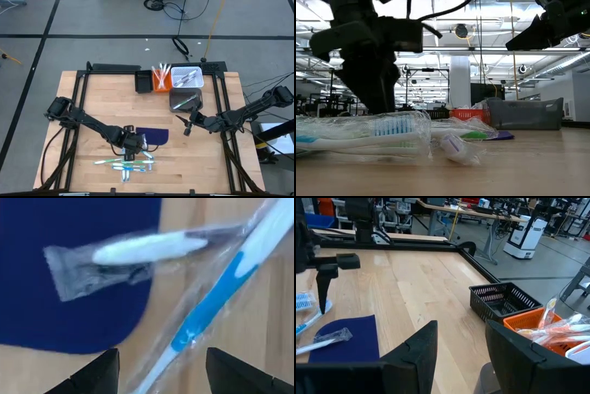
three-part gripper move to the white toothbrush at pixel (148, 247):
left: 0.5 cm, up: 4.6 cm and forward: 3.6 cm
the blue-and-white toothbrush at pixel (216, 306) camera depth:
12.8 cm
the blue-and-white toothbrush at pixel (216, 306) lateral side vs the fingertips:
right
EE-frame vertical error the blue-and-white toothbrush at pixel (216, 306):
up: 1.6 cm
